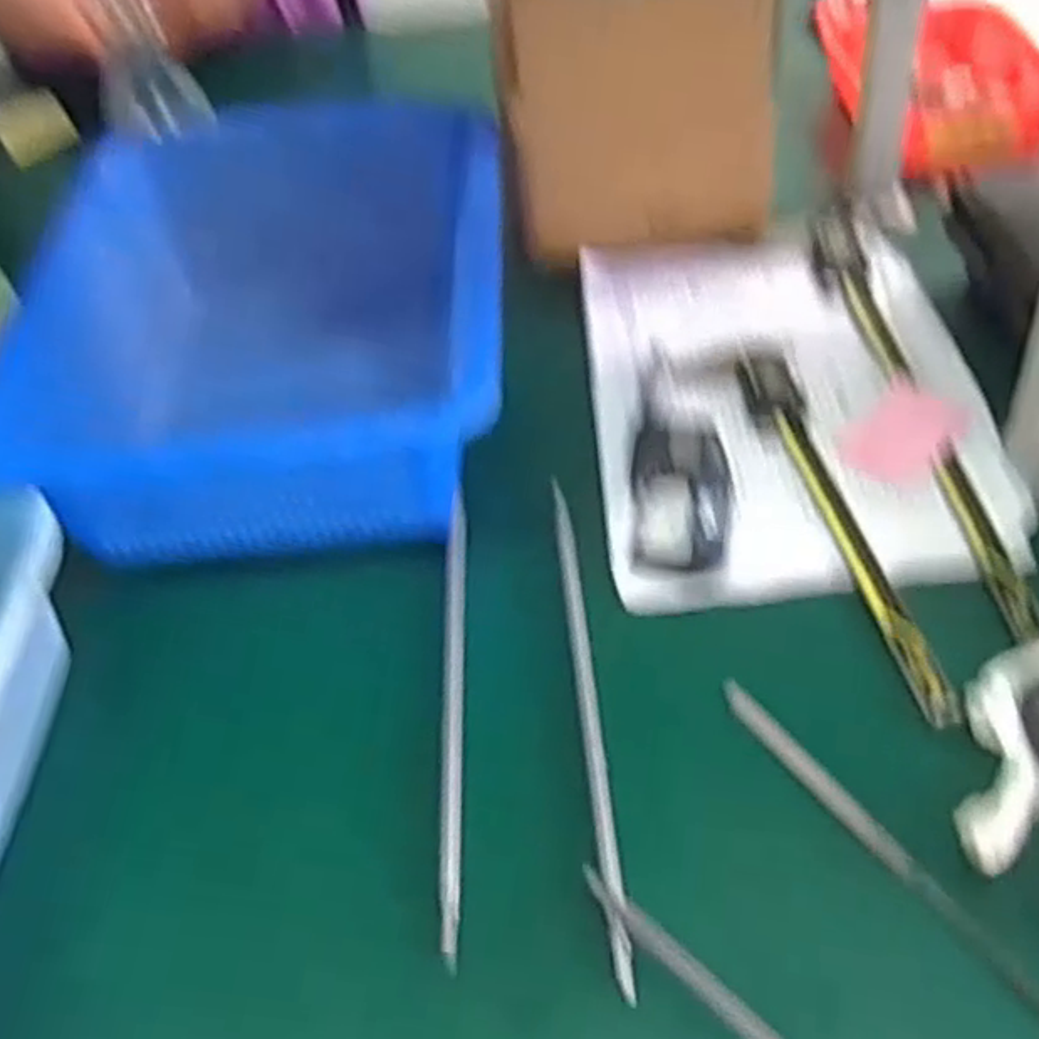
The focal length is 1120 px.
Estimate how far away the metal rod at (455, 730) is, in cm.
53.1
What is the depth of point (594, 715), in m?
0.519
